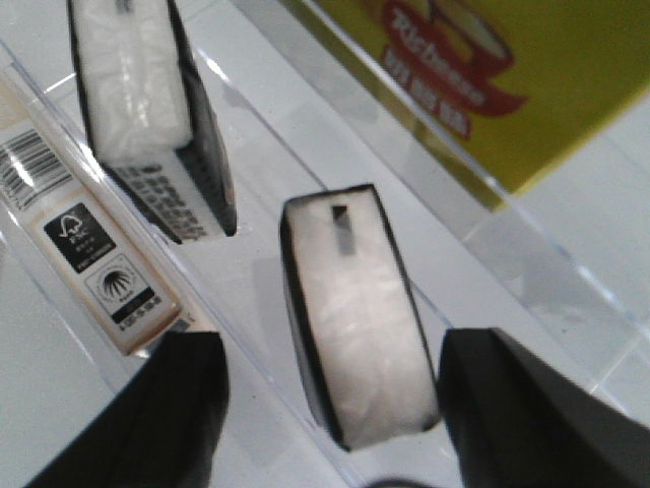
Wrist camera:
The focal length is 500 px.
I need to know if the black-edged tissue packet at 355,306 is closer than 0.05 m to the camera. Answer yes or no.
no

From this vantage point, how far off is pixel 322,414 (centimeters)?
Seen from the camera, pixel 322,414 lies at a depth of 10.4 cm.

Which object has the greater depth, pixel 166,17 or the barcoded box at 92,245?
As for pixel 166,17 and the barcoded box at 92,245, the farther away is the barcoded box at 92,245.

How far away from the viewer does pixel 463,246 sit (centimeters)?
Pixel 463,246 has a depth from the camera of 27.3 cm.

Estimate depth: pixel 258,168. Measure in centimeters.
Looking through the camera, pixel 258,168 is about 27.6 cm away.

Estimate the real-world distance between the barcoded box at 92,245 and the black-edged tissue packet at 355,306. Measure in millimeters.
The actual distance between the barcoded box at 92,245 and the black-edged tissue packet at 355,306 is close to 106 mm.

